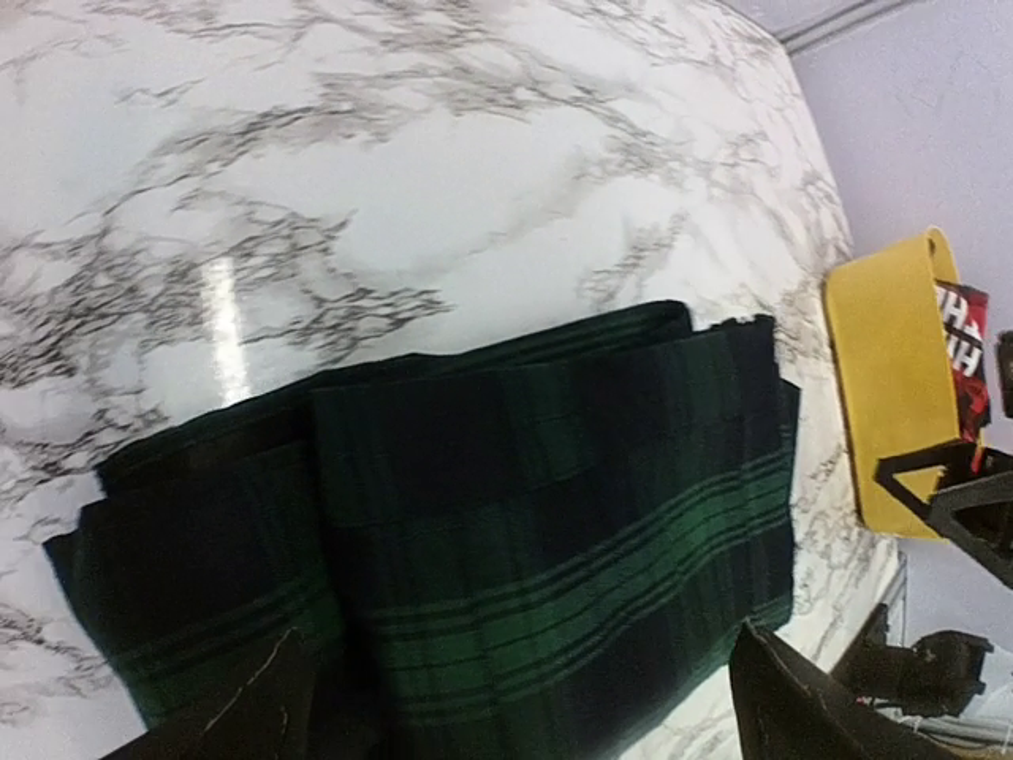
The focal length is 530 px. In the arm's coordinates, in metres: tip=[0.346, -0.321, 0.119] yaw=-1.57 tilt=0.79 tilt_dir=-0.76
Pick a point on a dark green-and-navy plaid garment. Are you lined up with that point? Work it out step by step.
Dark green-and-navy plaid garment: pixel (554, 505)
Spot straight below the gripper: (395, 594)
Offset right in the image: about 0.054 m
Offset up in the image: about 0.024 m
Image right, in the arm's axes = (cos(yaw), sin(yaw)) = (cos(-1.57), sin(-1.57)) = (0.001, -1.000)
Image up, in the arm's axes = (-sin(yaw), cos(yaw)) = (1.000, 0.001)
Move = offset right * image right + offset up * image up = 0.054 * (0.001, -1.000) + 0.024 * (1.000, 0.001) = (0.024, -0.054) m
Goal = tip + move = (0.346, -0.321) + (0.024, -0.054) = (0.370, -0.375) m
Length of the move = sqrt(0.024^2 + (-0.054)^2) = 0.059 m
Lined up (within 0.02 m)? 0.059 >= 0.02, so no
